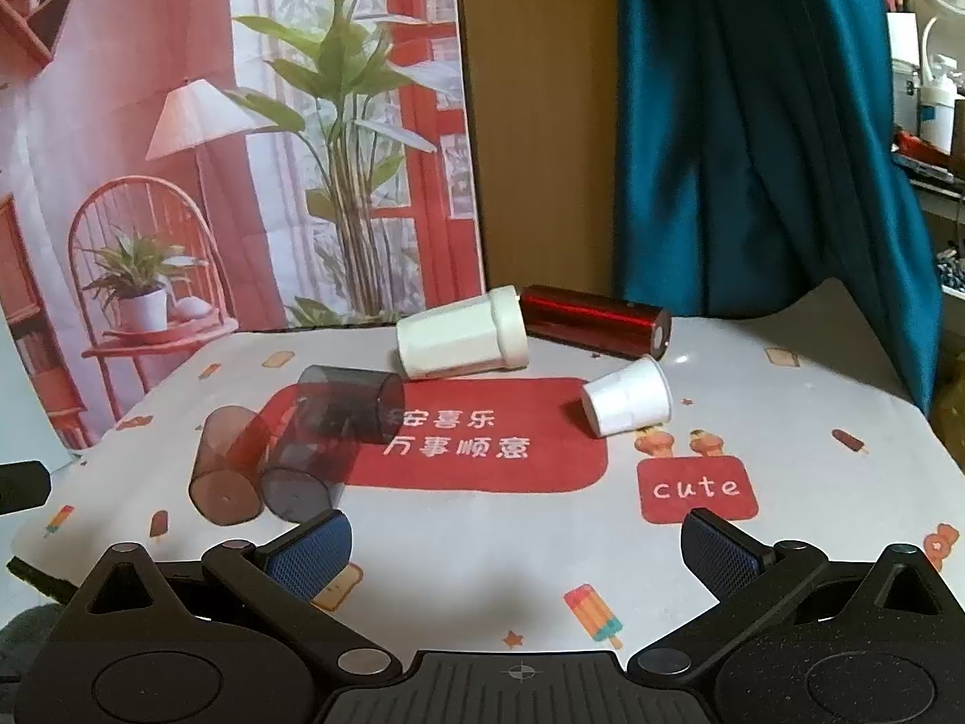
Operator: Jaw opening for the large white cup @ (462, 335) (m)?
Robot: 0.076 metres, roughly.
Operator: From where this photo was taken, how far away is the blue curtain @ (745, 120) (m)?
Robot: 0.444 metres, roughly.
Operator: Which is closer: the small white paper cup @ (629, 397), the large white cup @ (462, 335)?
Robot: The small white paper cup, by the look of it.
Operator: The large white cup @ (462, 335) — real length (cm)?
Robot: 13.2 centimetres.
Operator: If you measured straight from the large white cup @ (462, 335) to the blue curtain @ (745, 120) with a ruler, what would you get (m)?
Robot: It comes to 0.381 metres.
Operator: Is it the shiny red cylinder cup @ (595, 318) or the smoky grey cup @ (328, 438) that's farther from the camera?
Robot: The shiny red cylinder cup, I'd say.
